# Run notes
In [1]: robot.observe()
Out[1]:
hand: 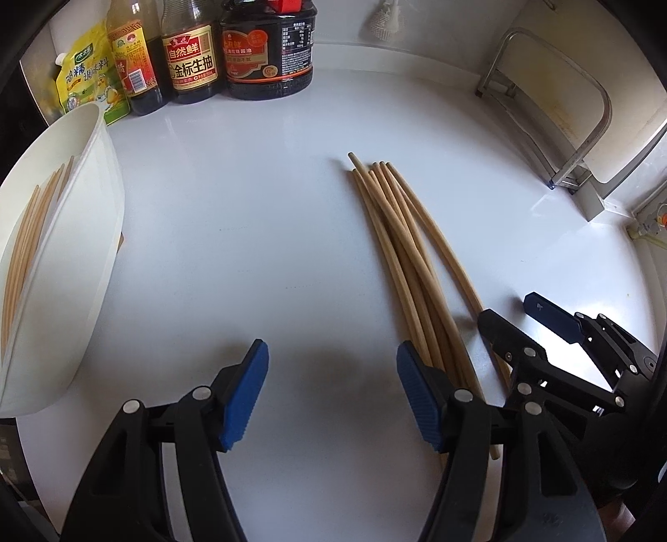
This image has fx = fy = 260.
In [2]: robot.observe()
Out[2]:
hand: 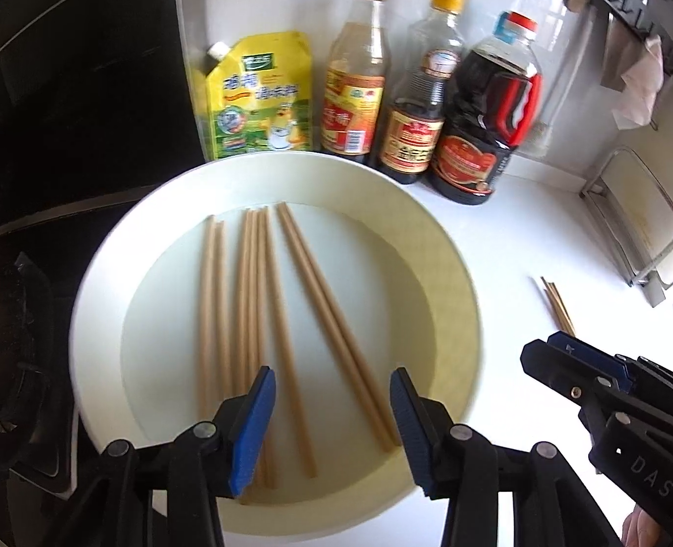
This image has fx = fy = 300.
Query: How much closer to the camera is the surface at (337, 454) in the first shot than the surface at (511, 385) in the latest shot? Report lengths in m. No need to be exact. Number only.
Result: 0.12
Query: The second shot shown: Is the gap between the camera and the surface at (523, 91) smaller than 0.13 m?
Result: no
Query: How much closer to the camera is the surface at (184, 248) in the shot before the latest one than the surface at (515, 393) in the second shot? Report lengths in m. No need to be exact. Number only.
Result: 0.08
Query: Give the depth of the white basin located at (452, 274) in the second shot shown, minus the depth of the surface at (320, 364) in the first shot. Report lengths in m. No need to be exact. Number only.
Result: 0.08
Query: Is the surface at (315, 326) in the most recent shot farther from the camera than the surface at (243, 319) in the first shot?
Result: yes
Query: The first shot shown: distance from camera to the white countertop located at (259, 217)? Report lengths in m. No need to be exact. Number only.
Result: 0.16
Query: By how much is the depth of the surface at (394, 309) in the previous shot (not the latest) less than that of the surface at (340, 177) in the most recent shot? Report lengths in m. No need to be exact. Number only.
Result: 0.12
